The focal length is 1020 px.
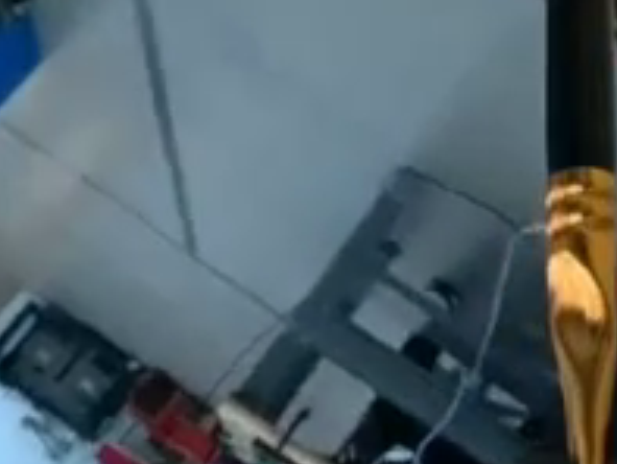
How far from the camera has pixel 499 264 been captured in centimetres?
290.2

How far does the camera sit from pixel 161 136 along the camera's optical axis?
3.919 meters

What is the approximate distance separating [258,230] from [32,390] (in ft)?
7.866

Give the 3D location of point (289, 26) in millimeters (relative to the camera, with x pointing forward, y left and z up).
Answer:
(2636, 33, 505)

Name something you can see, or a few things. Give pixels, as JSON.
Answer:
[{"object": "brush", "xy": [577, 139]}]

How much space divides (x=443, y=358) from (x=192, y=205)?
1.679 meters

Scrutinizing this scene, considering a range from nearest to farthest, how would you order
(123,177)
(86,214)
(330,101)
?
(330,101)
(123,177)
(86,214)

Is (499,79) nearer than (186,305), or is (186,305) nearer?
(499,79)

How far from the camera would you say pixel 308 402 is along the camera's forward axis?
271.4 cm

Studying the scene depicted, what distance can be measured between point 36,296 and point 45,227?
2.502 ft

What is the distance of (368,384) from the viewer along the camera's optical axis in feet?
8.710

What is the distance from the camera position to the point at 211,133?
356.4cm

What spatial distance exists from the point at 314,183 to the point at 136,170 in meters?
1.293

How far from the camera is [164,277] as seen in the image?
5451 millimetres

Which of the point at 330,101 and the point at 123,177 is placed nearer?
the point at 330,101

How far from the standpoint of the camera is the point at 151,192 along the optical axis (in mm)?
4516

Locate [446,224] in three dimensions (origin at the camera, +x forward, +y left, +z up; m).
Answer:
(2.929, -0.403, 0.022)

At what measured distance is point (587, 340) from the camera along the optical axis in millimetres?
106
